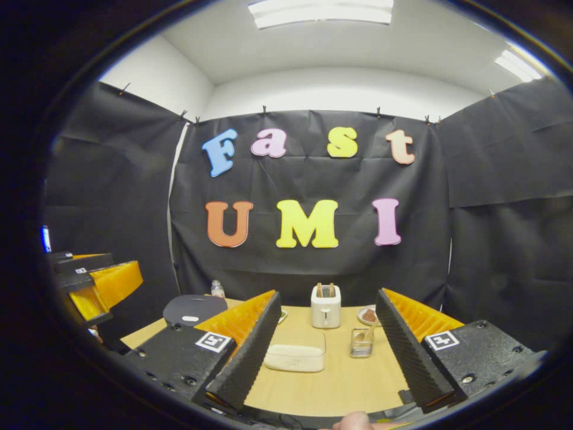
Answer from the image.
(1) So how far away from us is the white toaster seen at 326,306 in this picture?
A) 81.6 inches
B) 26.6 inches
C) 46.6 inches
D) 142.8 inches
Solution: B)
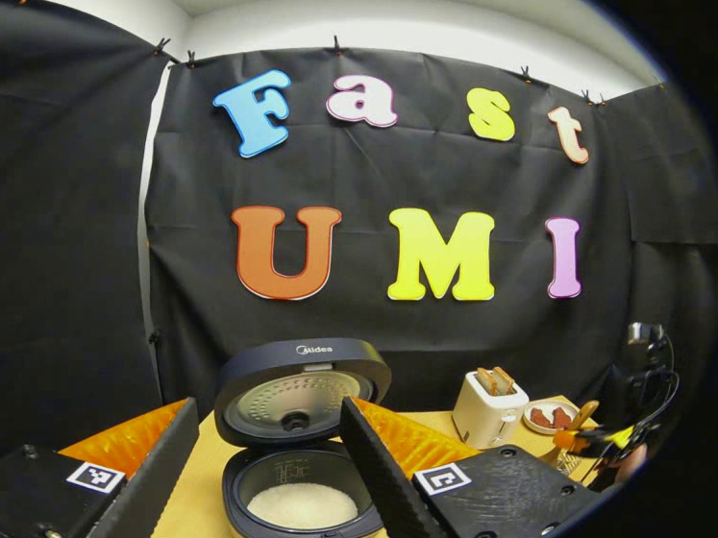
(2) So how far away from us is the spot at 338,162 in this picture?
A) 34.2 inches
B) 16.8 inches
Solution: A)
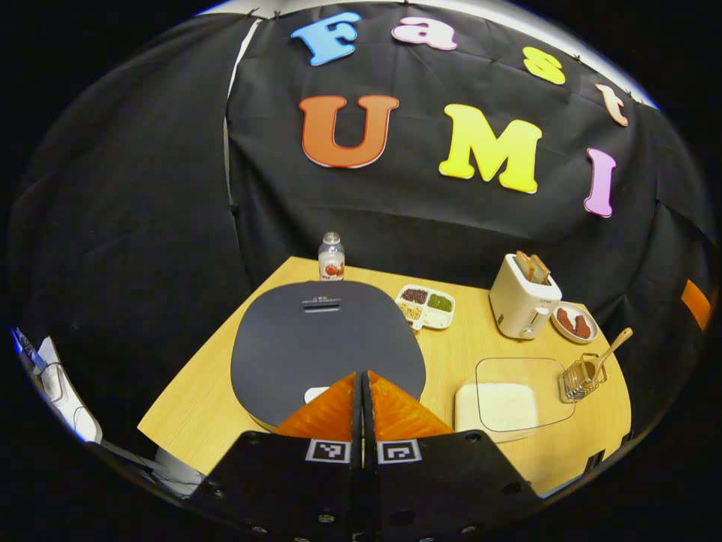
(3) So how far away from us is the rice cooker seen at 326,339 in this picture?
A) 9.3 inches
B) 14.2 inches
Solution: A)
